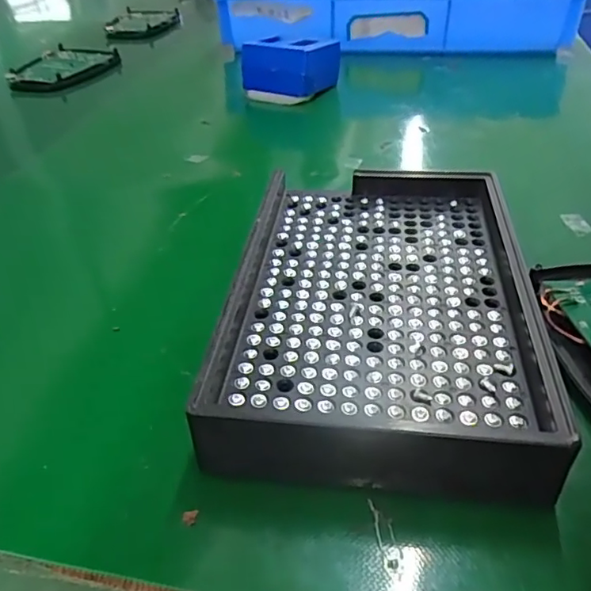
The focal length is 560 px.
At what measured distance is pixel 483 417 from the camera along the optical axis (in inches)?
5.56

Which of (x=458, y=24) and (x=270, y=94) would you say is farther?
(x=458, y=24)

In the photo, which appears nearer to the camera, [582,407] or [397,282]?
[582,407]

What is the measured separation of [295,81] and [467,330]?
253mm

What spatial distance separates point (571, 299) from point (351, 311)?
76 millimetres

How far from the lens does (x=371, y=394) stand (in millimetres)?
148

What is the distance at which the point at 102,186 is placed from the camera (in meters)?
0.836

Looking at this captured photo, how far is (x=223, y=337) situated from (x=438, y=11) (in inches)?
14.82

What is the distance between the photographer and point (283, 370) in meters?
0.156

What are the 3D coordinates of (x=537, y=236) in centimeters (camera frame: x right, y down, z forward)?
(20.1, -4.9, 46.8)

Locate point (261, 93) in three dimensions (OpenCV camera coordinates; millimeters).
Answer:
(-23, -136, 381)

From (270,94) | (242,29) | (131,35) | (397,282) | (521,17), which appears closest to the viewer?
(397,282)

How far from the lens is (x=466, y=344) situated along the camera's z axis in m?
0.163

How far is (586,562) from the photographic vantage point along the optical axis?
124 mm

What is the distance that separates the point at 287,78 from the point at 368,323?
0.807ft

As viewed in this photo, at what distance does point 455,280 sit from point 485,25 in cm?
33.0

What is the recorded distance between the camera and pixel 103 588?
0.123m

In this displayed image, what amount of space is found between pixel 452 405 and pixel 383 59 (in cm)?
39.8

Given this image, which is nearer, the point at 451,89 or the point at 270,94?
the point at 270,94

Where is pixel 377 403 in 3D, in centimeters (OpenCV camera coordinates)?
(2.1, 2.8, 14.5)

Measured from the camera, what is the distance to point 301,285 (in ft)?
0.620

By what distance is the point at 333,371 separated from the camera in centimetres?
15.5

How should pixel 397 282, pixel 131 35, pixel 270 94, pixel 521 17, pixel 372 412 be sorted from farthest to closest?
1. pixel 131 35
2. pixel 521 17
3. pixel 270 94
4. pixel 397 282
5. pixel 372 412
